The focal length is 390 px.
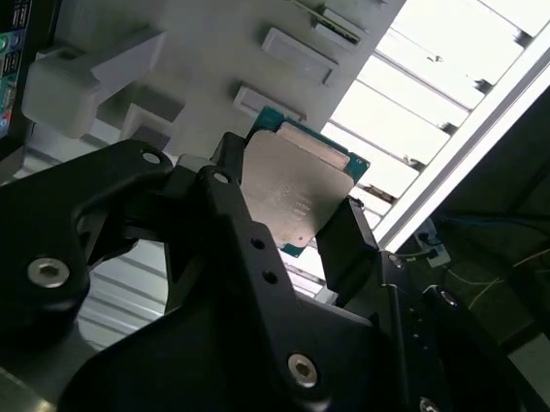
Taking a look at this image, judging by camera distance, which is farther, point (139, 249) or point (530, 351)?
point (530, 351)

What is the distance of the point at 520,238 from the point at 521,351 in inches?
23.74

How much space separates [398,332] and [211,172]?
63 millimetres

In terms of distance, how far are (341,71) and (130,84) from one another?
16.7cm

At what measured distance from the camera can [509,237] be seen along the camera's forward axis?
1.330m

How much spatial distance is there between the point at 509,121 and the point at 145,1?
29.7cm

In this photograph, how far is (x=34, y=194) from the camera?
72 mm

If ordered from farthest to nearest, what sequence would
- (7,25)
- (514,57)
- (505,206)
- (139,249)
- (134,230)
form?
1. (505,206)
2. (139,249)
3. (514,57)
4. (7,25)
5. (134,230)

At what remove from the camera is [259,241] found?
87mm

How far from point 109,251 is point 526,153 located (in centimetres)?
134.5

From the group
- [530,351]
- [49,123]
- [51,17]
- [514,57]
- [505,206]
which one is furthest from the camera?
[530,351]

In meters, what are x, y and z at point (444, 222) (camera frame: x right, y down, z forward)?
(0.569, 0.055, 1.301)

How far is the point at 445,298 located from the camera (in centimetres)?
11.0

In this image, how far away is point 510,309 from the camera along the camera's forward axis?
153.0cm

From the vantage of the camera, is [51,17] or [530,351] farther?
[530,351]

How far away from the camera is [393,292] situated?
3.89 inches

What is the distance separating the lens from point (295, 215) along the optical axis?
0.150 m

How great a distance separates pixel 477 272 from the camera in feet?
4.689

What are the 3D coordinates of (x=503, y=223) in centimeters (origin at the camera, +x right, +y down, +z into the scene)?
(76.5, 5.8, 129.7)

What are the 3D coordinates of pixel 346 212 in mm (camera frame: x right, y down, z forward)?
(26, 2, 143)

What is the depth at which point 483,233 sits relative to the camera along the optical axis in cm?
132.4

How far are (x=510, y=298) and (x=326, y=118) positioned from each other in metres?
1.523

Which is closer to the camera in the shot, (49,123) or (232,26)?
(49,123)
